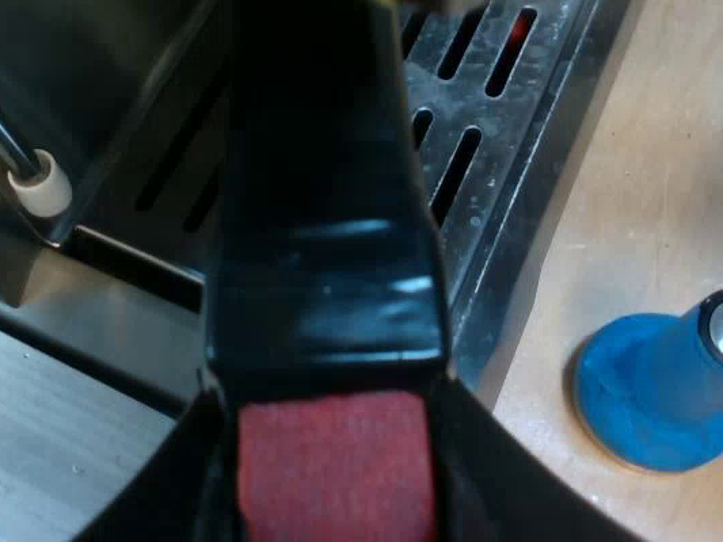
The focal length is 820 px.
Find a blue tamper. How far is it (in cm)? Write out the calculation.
Location: (649, 392)
Edge pixels: (647, 313), (647, 468)
Size in the image = 468 − 313 = 155 px
True size ≈ 4.9 cm
Distance from the camera = focal length × true size ÷ size in the image = 820 × 4.9 ÷ 155 = 25.9 cm
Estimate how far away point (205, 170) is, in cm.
24.8
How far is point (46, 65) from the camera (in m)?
0.209
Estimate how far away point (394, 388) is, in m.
0.090
